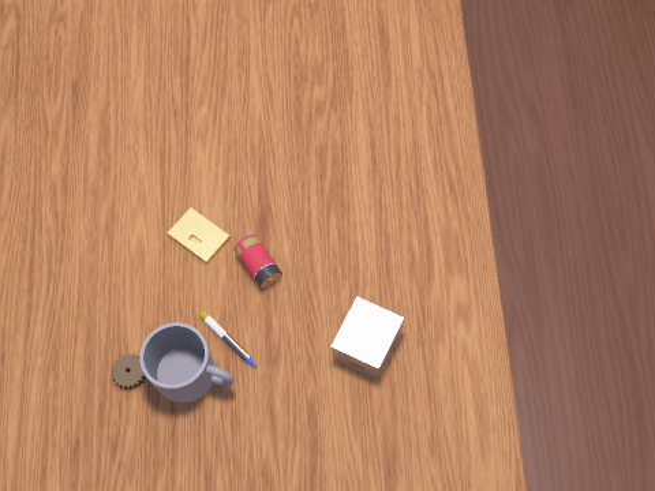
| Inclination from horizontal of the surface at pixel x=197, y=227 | 1 deg |
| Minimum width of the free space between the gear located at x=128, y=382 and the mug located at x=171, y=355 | 0.007 meters |
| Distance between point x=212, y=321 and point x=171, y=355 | 0.063 meters |
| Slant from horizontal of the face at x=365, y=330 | 0 deg |
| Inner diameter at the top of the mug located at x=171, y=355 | 0.069 meters |
